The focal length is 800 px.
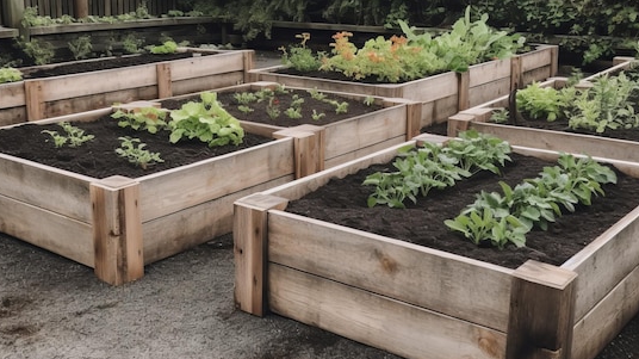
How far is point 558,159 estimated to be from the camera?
4332mm

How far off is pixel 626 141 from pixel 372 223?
7.49 ft

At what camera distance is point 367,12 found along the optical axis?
1192 cm

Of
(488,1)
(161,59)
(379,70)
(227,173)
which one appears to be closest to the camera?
(227,173)

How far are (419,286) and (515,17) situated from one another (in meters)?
8.10

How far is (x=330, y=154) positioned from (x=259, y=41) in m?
7.92

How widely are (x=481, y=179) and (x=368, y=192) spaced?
696 millimetres

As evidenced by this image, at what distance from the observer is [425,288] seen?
10.5 ft

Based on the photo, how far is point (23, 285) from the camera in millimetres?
4060

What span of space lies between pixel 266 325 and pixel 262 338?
5.1 inches

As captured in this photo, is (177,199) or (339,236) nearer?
(339,236)

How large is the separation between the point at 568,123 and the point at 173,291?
126 inches

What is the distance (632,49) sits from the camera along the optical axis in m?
9.70

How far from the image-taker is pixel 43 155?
475 cm

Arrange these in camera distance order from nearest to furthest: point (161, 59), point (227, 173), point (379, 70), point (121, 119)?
point (227, 173) < point (121, 119) < point (379, 70) < point (161, 59)

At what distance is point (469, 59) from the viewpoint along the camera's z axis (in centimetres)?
783

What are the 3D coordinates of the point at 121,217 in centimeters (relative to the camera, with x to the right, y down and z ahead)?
(-99, 19, 396)

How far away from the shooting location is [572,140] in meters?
5.26

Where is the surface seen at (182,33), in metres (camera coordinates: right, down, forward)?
(-2.06, -2.20, 12.01)

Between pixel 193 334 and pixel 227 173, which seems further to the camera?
pixel 227 173

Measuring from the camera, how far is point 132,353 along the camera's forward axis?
3.38 m

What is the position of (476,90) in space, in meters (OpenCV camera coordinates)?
(1.55, -0.88, 7.92)

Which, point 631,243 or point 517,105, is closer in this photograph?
point 631,243
